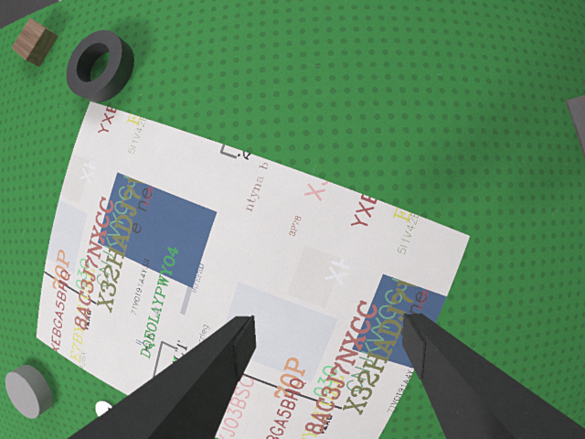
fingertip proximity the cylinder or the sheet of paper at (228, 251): sheet of paper
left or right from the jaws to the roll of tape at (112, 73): left
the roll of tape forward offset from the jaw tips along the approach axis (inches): 3
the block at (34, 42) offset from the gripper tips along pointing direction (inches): 3
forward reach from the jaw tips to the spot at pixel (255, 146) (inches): 4
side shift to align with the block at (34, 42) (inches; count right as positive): -10
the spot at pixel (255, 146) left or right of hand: left
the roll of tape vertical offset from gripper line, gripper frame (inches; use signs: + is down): -6
